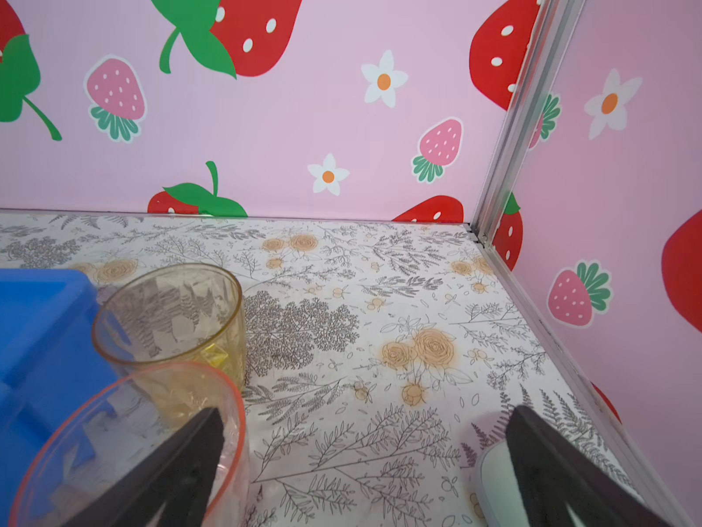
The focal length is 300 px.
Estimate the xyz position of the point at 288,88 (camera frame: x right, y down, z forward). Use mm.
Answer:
(-84, -221, 396)

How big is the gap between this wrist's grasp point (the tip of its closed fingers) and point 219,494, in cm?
7.1

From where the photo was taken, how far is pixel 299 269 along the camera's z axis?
14.82 inches

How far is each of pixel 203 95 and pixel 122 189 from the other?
0.193 metres

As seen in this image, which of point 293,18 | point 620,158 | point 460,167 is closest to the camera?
point 620,158

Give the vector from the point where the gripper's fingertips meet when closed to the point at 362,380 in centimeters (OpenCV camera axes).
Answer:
(0.7, 4.9, 17.0)

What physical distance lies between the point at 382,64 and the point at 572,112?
24.4cm

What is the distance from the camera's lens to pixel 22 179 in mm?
443

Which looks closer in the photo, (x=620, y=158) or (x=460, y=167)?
(x=620, y=158)

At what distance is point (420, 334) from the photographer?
1.015 ft

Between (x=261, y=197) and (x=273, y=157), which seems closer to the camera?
(x=273, y=157)

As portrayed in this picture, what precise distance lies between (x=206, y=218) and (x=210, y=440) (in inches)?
16.37

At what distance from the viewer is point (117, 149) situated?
1.405 feet

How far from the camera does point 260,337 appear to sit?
0.969 ft

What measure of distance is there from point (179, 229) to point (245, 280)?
0.484ft

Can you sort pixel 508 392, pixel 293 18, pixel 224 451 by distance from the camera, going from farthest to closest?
pixel 293 18, pixel 508 392, pixel 224 451

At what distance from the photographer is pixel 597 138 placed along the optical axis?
310 millimetres

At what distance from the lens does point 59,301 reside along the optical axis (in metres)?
0.186

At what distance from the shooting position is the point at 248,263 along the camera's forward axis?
1.241ft

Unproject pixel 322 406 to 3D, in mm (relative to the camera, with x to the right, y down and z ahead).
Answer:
(-23, 110, 247)

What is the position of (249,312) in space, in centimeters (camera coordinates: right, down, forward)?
(-10.6, 4.7, 31.9)

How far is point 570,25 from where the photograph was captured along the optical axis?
33.7 centimetres

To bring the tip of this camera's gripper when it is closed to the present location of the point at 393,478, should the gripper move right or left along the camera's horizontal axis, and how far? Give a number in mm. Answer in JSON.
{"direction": "right", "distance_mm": 27}

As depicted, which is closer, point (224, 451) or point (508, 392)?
point (224, 451)

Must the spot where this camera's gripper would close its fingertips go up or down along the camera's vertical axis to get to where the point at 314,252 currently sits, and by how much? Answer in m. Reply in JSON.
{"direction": "up", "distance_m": 0.062}

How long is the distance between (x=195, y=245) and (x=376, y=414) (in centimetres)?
30.8

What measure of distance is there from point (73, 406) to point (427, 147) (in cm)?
46.4
